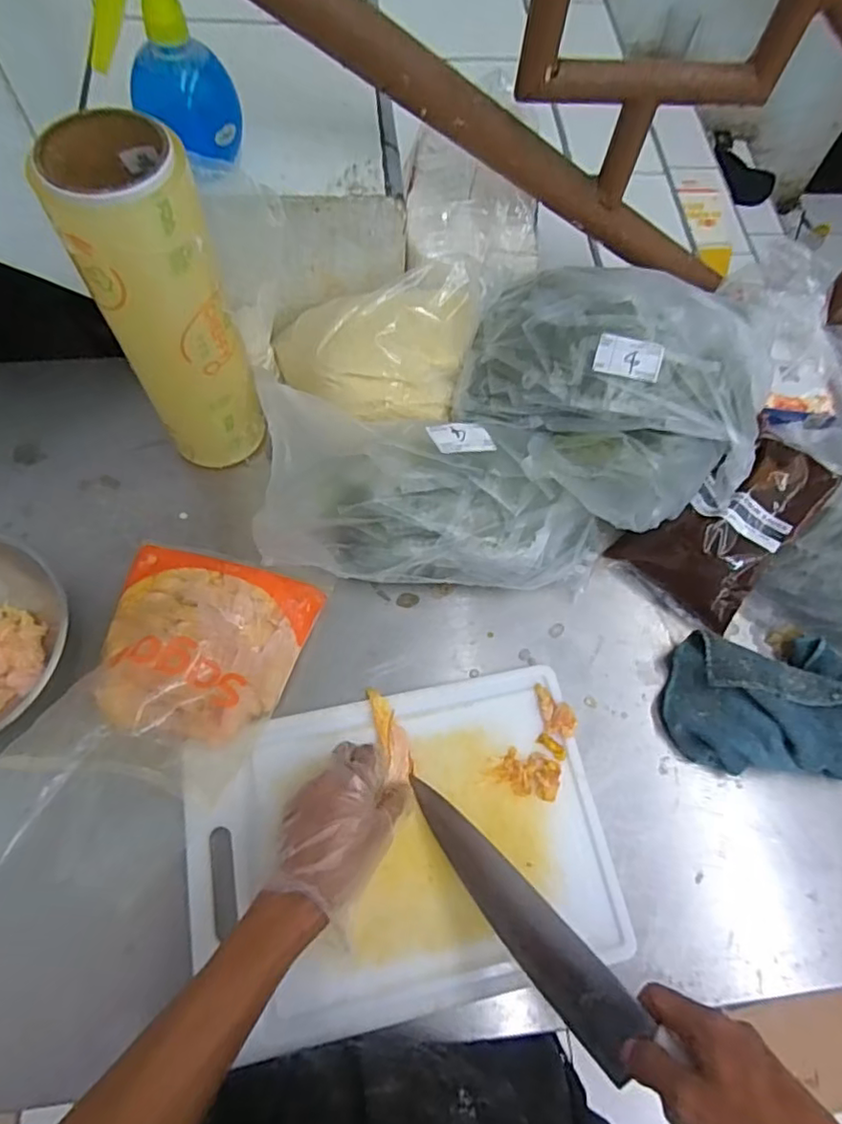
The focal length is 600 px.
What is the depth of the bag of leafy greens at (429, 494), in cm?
58.8
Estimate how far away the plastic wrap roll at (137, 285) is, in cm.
53.7
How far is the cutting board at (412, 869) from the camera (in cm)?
51.6
